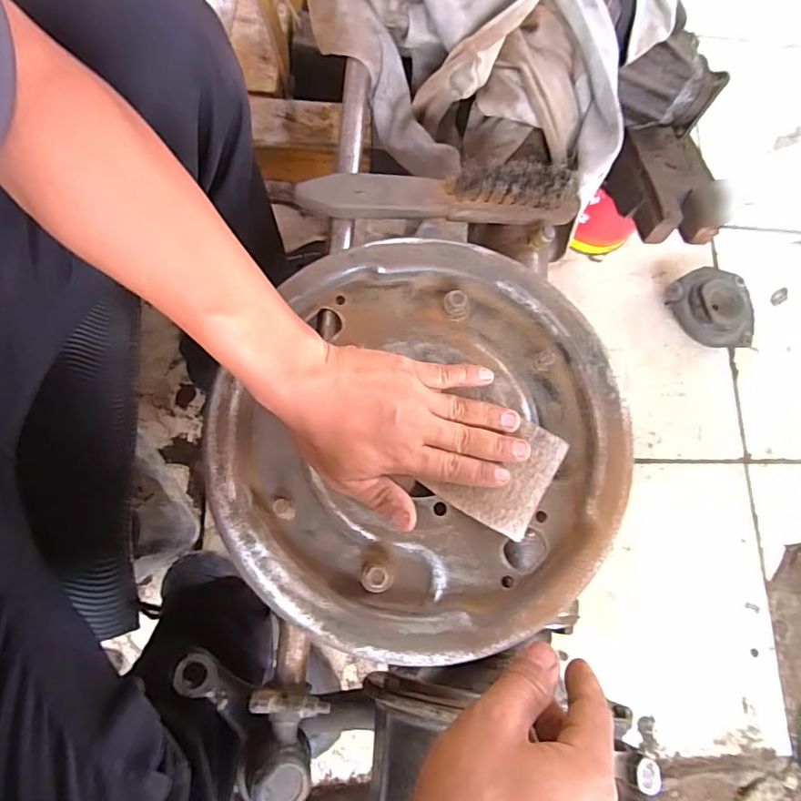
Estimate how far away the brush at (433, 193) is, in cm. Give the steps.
Opposite edges: (294, 193), (575, 193)
Actual size across the line of sight ≈ 23.4 cm
Size in the image = 575 - 294 = 281 px
Focal length ≈ 510 px
Depth = focal length * actual size / size in the image = 510 * 23.4 / 281 = 42.5 cm
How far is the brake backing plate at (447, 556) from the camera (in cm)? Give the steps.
Opposite edges: (202, 450), (631, 450)
Actual size across the line of sight ≈ 31.3 cm
Size in the image = 631 - 202 = 429 px
Depth = focal length * actual size / size in the image = 510 * 31.3 / 429 = 37.2 cm
